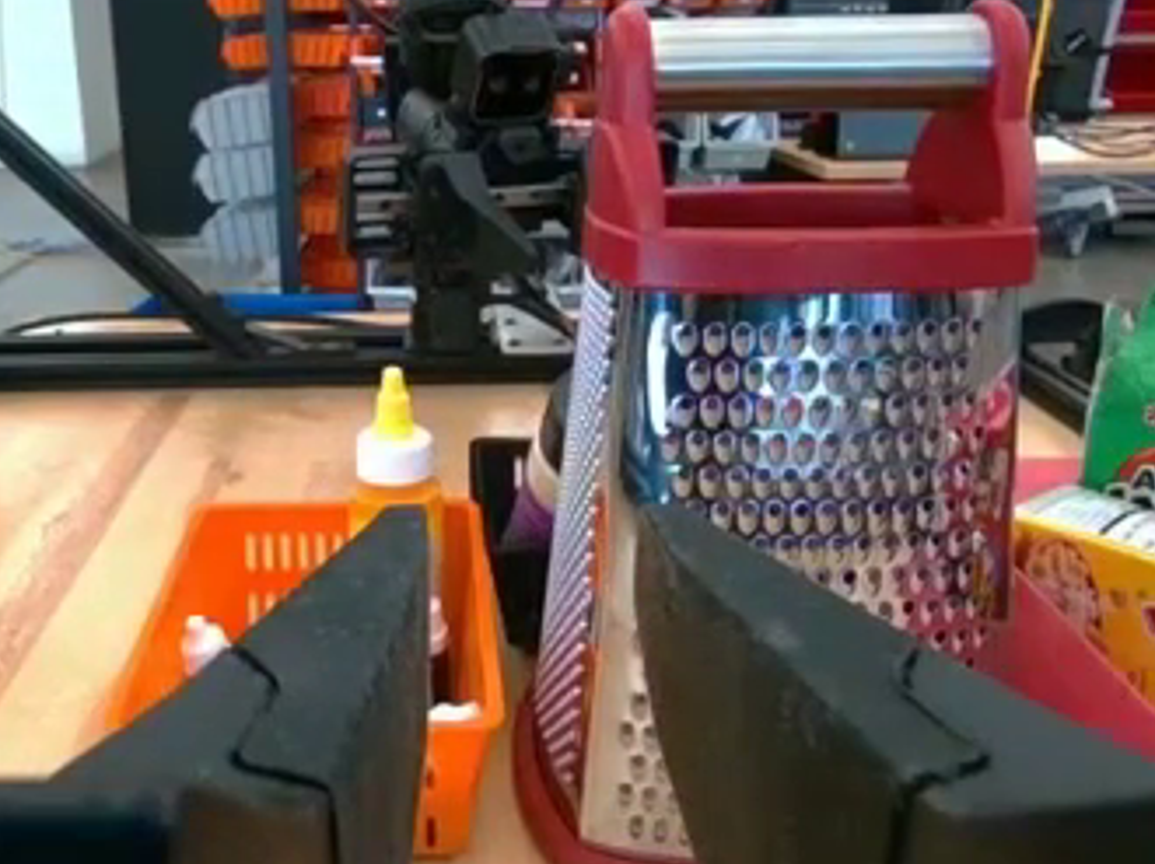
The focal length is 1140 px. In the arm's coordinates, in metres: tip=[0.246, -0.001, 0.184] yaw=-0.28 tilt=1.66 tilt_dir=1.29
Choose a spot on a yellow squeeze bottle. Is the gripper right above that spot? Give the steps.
Yellow squeeze bottle: pixel (393, 438)
Going straight down, the gripper lands: below the image
Gap right in the image ≈ -0.022 m
Gap up in the image ≈ 0.283 m
Image right, in the arm's axes = (cos(yaw), sin(yaw)) = (cos(-0.28), sin(-0.28)) = (0.961, -0.276)
Image up, in the arm's axes = (-sin(yaw), cos(yaw)) = (0.276, 0.961)
Move = gap right · image right + gap up · image up = -0.022 · (0.961, -0.276) + 0.283 · (0.276, 0.961) = (0.057, 0.278) m
Goal = tip + move = (0.246, -0.001) + (0.057, 0.278) = (0.303, 0.277) m
Distance to move = √(0.057² + 0.278²) = 0.284 m
Lined up (within 0.02 m)? 0.284 ≥ 0.02, so no
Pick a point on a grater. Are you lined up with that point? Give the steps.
Grater: pixel (799, 330)
Going straight down, the gripper lands: below the image
Gap right in the image ≈ 0.085 m
Gap up in the image ≈ 0.178 m
Image right, in the arm's axes = (cos(yaw), sin(yaw)) = (cos(-0.28), sin(-0.28)) = (0.961, -0.276)
Image up, in the arm's axes = (-sin(yaw), cos(yaw)) = (0.276, 0.961)
Move = gap right · image right + gap up · image up = 0.085 · (0.961, -0.276) + 0.178 · (0.276, 0.961) = (0.131, 0.148) m
Goal = tip + move = (0.246, -0.001) + (0.131, 0.148) = (0.377, 0.147) m
Distance to move = √(0.131² + 0.148²) = 0.198 m
Lined up (within 0.02 m)? 0.198 ≥ 0.02, so no
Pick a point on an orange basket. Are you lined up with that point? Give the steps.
Orange basket: pixel (253, 543)
Going straight down, the gripper lands: below the image
Gap right in the image ≈ -0.080 m
Gap up in the image ≈ 0.318 m
Image right, in the arm's axes = (cos(yaw), sin(yaw)) = (cos(-0.28), sin(-0.28)) = (0.961, -0.276)
Image up, in the arm's axes = (-sin(yaw), cos(yaw)) = (0.276, 0.961)
Move = gap right · image right + gap up · image up = -0.080 · (0.961, -0.276) + 0.318 · (0.276, 0.961) = (0.011, 0.328) m
Goal = tip + move = (0.246, -0.001) + (0.011, 0.328) = (0.257, 0.327) m
Distance to move = √(0.011² + 0.328²) = 0.328 m
Lined up (within 0.02 m)? 0.328 ≥ 0.02, so no
